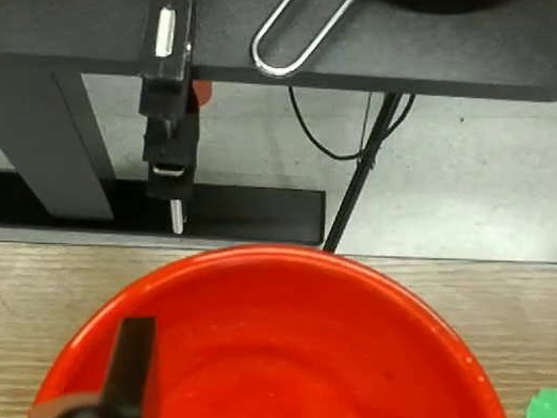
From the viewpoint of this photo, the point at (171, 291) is 26.5 cm away.
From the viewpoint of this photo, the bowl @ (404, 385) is 28.7 cm away.
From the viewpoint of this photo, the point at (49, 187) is 81.0 cm away.
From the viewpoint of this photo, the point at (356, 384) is 30.0 cm away.
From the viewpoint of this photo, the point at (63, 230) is 99.6 cm away.
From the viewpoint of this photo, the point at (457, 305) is 32.6 cm away.
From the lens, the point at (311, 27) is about 34.2 cm away.
